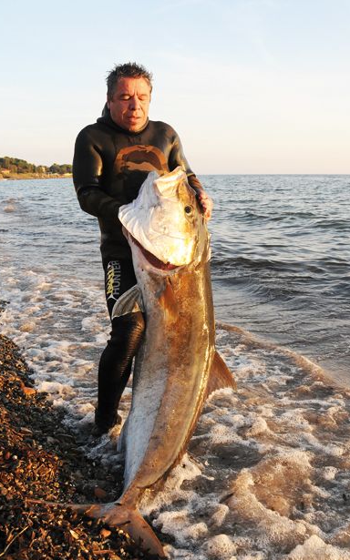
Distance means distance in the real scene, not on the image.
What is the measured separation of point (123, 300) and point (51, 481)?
4.57ft

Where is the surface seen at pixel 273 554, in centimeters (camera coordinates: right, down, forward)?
(63, 175, 312)

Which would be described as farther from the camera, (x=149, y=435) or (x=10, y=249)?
(x=10, y=249)

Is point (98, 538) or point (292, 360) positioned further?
point (292, 360)

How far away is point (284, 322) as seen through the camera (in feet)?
27.9

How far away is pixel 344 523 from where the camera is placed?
340cm

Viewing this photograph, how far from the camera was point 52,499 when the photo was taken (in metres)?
3.25

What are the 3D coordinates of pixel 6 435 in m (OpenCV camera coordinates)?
(-1.28, 1.19, 3.75)

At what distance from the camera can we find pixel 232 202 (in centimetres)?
3698

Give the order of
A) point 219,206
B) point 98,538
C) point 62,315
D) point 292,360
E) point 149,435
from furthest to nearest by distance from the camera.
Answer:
1. point 219,206
2. point 62,315
3. point 292,360
4. point 149,435
5. point 98,538

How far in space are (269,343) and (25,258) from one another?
30.6 ft

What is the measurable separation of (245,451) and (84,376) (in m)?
2.32

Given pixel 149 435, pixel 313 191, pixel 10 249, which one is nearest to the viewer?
pixel 149 435

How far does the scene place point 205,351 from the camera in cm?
370

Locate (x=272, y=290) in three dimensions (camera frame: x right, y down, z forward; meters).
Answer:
(2.12, 0.24, 10.66)

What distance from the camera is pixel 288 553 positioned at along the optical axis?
312cm

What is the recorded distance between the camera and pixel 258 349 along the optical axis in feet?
23.2

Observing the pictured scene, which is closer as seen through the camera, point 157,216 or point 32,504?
point 32,504

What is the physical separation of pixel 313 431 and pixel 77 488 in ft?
7.67

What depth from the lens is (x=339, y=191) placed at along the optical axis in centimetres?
5050

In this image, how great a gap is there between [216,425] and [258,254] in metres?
10.7

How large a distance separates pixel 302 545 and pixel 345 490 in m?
0.80

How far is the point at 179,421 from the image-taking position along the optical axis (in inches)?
139
